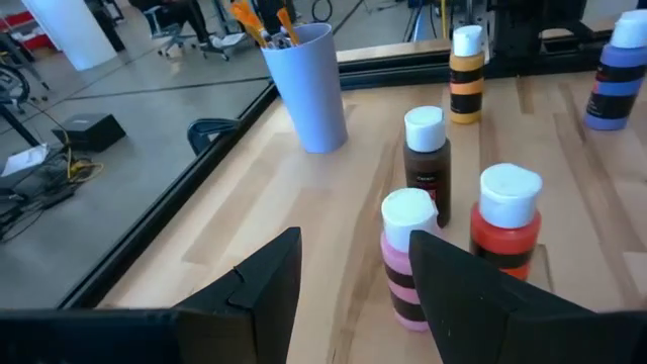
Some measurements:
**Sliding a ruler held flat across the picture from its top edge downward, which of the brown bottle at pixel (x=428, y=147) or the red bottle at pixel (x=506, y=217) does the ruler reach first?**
The brown bottle

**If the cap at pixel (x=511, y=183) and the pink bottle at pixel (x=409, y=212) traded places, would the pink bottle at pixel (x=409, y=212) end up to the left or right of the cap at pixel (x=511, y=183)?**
Right

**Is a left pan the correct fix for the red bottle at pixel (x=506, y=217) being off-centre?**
No

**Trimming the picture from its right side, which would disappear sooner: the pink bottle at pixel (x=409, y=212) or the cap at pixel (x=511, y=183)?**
The cap

